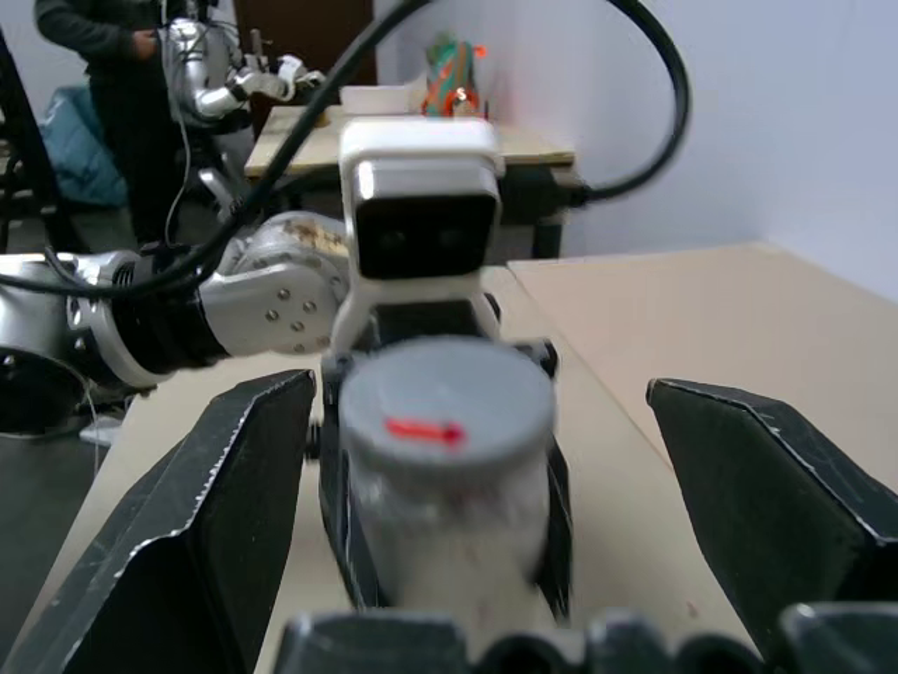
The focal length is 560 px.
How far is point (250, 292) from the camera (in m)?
0.232
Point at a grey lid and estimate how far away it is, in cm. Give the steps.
Location: (472, 385)
Opposite edges: (340, 409), (554, 409)
Apparent size = 554 - 340 = 214 px
True size ≈ 4.0 cm
Depth = focal length × true size / apparent size = 560 × 4.0 / 214 = 10.5 cm
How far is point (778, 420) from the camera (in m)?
0.073
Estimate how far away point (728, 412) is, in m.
0.080
